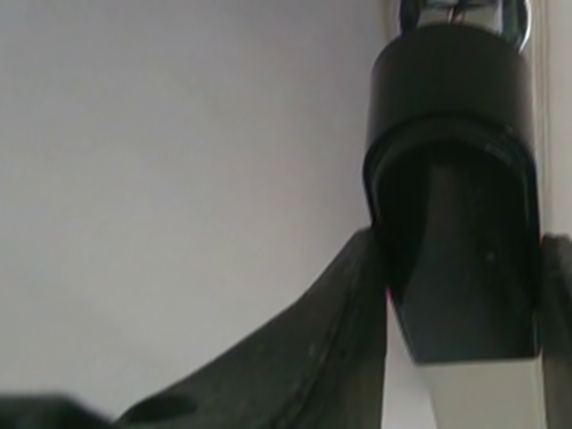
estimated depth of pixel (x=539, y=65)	6.7 inches
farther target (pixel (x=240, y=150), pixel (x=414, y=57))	pixel (x=240, y=150)
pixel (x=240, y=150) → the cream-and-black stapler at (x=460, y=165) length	4.2 inches
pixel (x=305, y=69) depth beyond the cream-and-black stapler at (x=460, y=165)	3.2 inches
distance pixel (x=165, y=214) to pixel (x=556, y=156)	4.4 inches
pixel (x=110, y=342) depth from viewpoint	11.1 inches
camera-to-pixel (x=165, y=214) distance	9.5 inches
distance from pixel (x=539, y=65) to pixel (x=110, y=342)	6.8 inches
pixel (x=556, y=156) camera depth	7.5 inches
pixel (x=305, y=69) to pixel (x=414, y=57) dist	2.8 inches
